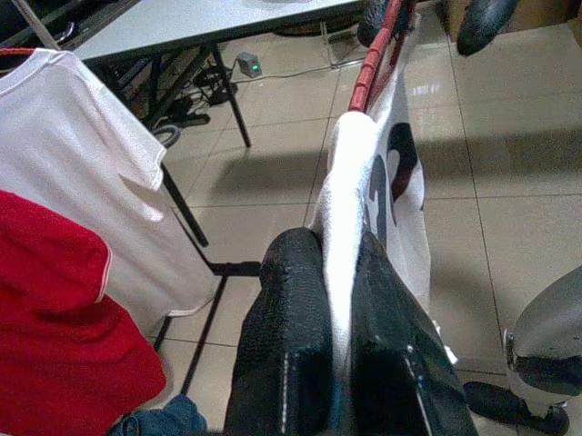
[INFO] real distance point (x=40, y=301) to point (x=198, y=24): 0.603 meters
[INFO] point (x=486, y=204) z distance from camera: 1.160 meters
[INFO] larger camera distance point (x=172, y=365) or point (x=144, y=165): point (x=172, y=365)
